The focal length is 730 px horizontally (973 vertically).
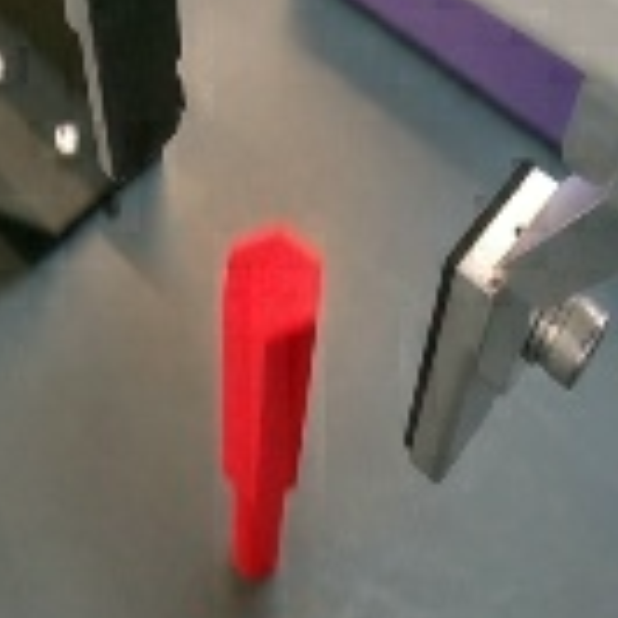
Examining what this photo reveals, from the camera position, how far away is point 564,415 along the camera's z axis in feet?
0.874

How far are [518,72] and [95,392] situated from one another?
0.671 ft

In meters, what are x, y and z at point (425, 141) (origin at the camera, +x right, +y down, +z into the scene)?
(0.050, -0.054, 0.330)

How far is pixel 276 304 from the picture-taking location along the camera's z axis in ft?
0.487

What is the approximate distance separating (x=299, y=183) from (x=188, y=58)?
0.078 meters

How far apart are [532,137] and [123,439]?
8.09 inches

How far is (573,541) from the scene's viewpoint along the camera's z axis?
0.243 metres

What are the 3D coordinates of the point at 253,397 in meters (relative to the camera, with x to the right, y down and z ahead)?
(-0.013, 0.015, 0.160)

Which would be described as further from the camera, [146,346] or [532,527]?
[146,346]

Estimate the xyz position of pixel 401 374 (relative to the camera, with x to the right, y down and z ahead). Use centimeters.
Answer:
(3.3, 1.8, 26.9)

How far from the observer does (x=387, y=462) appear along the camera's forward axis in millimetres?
250

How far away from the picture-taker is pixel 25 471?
9.24 inches

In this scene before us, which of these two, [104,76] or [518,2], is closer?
[518,2]

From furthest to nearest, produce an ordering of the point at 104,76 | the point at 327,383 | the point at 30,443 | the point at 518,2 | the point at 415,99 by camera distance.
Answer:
1. the point at 415,99
2. the point at 327,383
3. the point at 30,443
4. the point at 104,76
5. the point at 518,2

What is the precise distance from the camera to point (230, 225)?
297 mm

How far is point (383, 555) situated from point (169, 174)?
151mm

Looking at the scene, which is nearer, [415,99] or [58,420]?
[58,420]

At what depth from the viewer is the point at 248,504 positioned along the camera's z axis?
19.0 cm

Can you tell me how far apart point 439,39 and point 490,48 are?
0.026 meters

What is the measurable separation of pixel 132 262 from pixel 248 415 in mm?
133

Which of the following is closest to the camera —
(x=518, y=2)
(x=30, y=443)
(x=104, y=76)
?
(x=518, y=2)

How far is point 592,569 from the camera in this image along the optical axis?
0.781 ft

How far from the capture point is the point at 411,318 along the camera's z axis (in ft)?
0.925
